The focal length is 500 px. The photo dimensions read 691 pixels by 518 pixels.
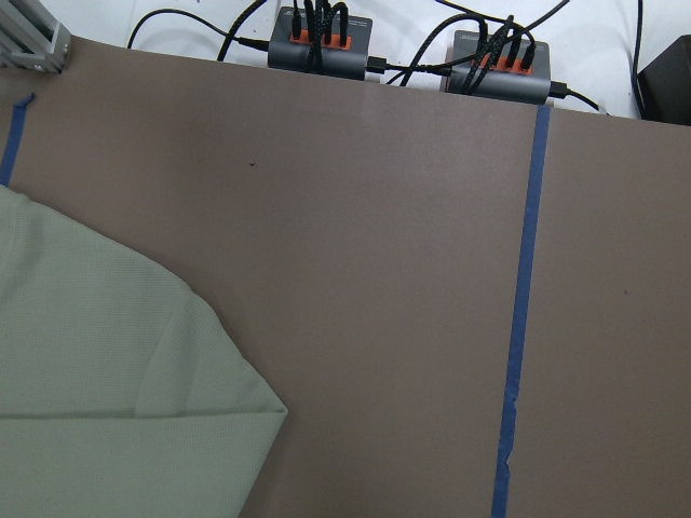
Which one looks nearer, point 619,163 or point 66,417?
point 66,417

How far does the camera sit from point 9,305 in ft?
1.203

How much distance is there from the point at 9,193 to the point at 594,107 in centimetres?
52.1

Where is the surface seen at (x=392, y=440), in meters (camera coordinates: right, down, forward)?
(0.032, 0.130, 0.354)

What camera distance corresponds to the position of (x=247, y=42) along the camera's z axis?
0.480 metres

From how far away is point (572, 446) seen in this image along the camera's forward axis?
0.353 meters

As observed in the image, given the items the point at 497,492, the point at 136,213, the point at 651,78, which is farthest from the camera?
the point at 651,78

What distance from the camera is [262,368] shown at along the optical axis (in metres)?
0.362

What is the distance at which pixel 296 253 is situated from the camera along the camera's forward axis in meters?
0.373

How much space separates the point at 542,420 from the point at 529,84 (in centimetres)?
30.1

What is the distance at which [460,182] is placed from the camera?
1.252 feet

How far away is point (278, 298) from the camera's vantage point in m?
0.369

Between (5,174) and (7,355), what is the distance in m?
0.138

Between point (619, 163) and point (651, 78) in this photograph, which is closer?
point (619, 163)

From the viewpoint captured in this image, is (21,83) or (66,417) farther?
(21,83)

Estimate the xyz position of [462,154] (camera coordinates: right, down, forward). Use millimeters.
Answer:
(89, -79, 384)

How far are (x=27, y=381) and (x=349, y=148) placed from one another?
0.955ft

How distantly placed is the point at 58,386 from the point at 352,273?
0.227 m

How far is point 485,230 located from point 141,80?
291mm

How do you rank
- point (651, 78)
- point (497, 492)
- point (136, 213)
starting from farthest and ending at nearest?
point (651, 78), point (136, 213), point (497, 492)

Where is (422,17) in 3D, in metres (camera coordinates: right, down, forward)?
(0.077, -0.243, 0.506)

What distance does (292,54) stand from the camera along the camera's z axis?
47.2 cm

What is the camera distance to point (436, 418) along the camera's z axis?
14.04 inches
